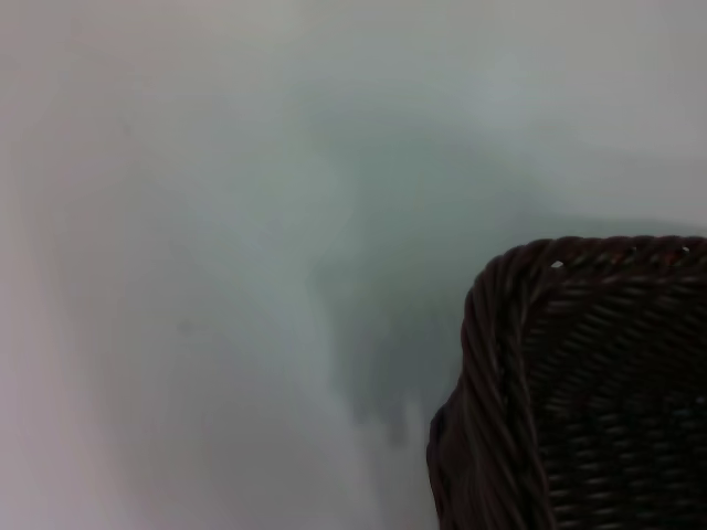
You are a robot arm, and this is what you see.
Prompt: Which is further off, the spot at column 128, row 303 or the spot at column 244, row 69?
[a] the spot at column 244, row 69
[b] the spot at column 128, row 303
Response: a

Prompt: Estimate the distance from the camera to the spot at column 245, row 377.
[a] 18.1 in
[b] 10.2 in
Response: b

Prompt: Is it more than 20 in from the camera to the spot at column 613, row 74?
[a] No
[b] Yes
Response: a

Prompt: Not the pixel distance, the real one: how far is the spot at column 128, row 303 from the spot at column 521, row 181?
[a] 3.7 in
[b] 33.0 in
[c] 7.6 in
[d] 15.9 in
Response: c

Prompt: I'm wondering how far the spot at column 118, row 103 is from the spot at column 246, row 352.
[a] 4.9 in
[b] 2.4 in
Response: a

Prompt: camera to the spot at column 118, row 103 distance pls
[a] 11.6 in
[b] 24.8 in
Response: a

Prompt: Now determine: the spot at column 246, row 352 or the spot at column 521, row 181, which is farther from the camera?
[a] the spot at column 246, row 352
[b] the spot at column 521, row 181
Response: b

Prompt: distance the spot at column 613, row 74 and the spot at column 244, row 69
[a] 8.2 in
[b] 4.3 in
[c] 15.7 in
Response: a

